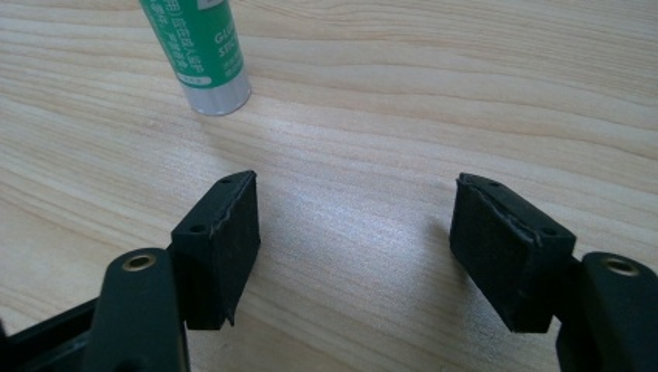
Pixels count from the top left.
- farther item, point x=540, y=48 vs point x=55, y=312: point x=540, y=48
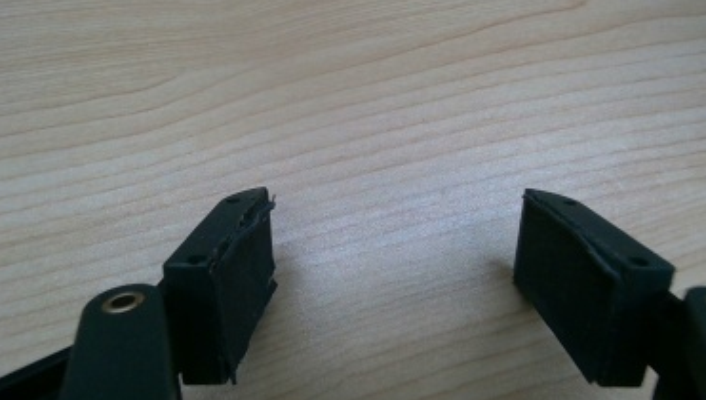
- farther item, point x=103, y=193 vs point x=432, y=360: point x=103, y=193
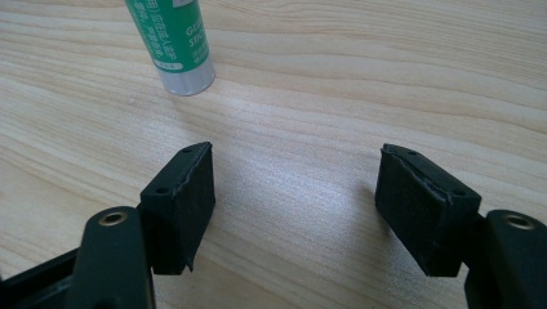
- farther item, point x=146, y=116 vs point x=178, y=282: point x=146, y=116
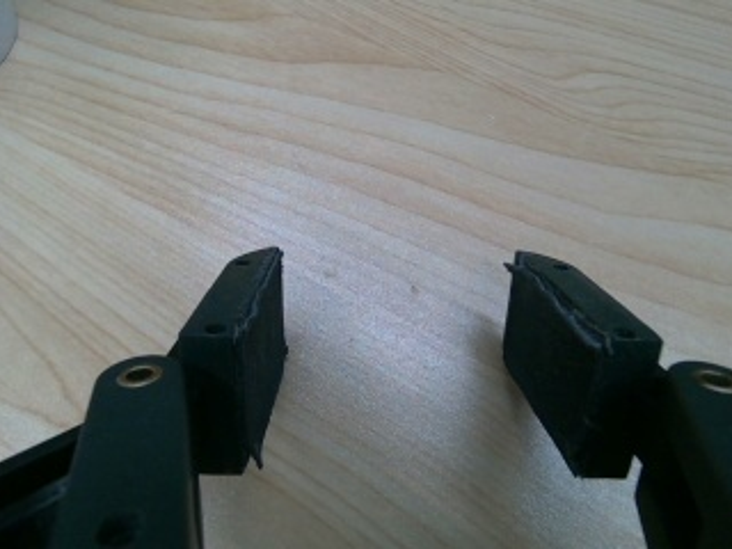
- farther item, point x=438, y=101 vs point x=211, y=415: point x=438, y=101
